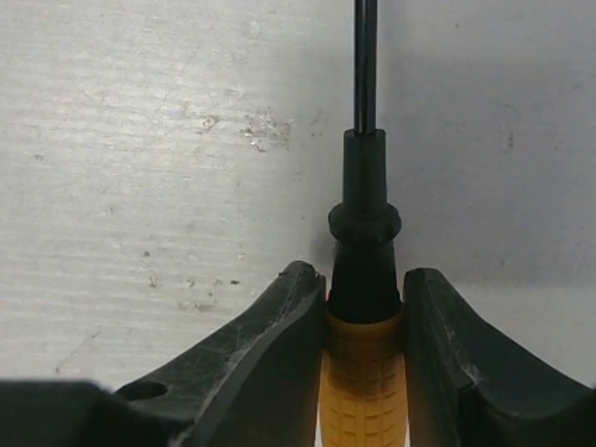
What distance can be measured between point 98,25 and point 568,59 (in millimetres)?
102

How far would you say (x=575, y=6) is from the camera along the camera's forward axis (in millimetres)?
121

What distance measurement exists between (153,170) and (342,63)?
0.052 meters

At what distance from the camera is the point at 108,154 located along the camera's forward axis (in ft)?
0.490

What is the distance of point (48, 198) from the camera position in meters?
0.157

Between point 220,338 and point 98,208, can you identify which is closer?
point 220,338

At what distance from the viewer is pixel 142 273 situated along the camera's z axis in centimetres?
16.6

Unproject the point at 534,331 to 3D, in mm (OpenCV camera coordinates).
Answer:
(66, 30, 164)

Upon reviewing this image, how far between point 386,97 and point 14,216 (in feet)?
0.317

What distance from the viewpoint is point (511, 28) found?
0.125 metres

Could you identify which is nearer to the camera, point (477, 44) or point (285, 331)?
point (285, 331)

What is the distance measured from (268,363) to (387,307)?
5.1 centimetres

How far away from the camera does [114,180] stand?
15.3cm

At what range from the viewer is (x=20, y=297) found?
0.173 metres

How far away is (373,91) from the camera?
12.8 cm

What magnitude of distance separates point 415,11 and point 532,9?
0.081 ft

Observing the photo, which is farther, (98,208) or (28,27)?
(98,208)

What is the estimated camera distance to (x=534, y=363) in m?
0.085

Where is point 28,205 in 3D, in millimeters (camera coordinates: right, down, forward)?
(-65, -5, 158)

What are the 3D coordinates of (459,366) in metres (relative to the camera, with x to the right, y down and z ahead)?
(0.022, 0.019, 0.082)

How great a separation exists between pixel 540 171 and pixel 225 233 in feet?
0.261

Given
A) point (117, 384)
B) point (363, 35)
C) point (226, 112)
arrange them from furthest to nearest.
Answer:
point (117, 384) → point (226, 112) → point (363, 35)

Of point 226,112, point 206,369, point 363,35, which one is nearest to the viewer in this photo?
point 206,369
